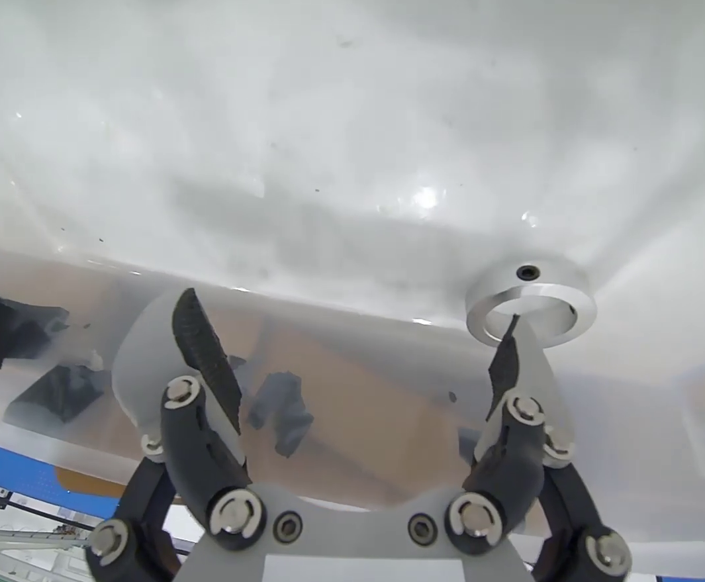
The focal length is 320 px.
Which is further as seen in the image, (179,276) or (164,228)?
(179,276)

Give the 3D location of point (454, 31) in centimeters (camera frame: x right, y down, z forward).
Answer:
(2.4, -6.2, 7.5)

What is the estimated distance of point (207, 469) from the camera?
66 millimetres

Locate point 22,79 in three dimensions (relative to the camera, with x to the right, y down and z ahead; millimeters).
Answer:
(-111, -72, 97)

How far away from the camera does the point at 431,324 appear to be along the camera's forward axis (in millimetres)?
168

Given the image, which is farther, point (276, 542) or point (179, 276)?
point (179, 276)

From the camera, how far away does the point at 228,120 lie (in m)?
0.101

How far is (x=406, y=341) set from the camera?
16.9cm

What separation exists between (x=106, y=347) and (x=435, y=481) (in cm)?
16.7

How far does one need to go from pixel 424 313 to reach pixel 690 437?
0.570 ft

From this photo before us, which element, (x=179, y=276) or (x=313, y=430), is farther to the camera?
(x=179, y=276)

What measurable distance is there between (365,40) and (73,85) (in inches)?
3.78

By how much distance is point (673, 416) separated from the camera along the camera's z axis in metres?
0.171

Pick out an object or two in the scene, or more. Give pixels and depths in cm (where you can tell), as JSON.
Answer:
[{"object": "metal ring", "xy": [552, 284]}, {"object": "white tabletop", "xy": [337, 116], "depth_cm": 9.5}]

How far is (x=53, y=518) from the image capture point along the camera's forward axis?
187.0 cm

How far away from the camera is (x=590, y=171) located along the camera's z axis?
94mm

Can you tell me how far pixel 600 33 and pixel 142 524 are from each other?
0.155m

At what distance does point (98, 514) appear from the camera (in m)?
2.063
